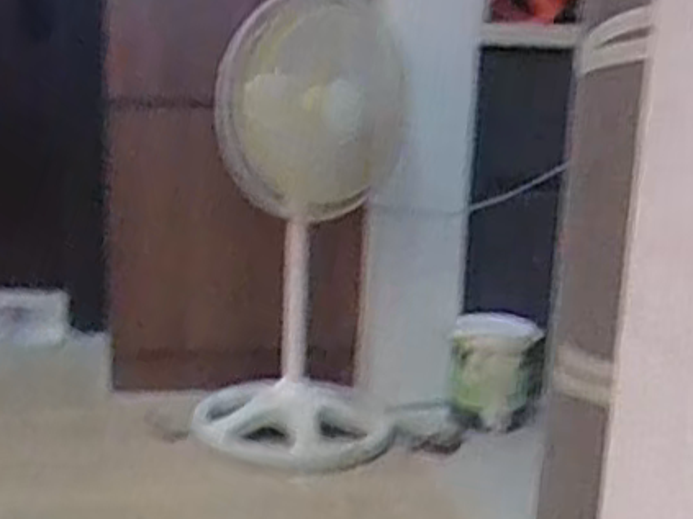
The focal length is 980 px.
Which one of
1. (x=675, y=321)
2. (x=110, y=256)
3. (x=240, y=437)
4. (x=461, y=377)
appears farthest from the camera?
(x=110, y=256)

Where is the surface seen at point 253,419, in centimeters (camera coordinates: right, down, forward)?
(-19.1, 32.8, 199.5)

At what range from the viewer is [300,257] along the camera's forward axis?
6.589 ft

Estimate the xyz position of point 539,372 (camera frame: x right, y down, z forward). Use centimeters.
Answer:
(43.2, 25.3, 221.3)

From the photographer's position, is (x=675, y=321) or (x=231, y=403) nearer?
(x=675, y=321)

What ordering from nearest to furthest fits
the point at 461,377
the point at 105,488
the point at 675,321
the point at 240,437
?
the point at 675,321
the point at 105,488
the point at 240,437
the point at 461,377

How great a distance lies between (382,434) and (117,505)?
0.61 metres

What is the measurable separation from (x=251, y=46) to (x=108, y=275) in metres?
0.87

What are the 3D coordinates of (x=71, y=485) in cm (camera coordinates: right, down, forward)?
(-50.2, 41.2, 176.6)

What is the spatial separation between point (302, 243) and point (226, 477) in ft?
1.60

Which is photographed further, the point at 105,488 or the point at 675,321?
the point at 105,488

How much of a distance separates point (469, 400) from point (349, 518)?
60.0 cm

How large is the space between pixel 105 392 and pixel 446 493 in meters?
0.77

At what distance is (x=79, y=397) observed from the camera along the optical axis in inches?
82.40

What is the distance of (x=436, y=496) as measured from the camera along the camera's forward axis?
6.043 ft

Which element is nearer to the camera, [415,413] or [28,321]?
[415,413]

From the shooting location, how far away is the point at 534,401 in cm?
227.7

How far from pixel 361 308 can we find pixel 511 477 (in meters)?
0.67

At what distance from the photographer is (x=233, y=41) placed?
6.051 feet

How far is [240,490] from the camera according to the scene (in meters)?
1.77

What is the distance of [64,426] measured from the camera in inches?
77.41

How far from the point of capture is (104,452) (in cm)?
187.3

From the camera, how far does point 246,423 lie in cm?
198.5
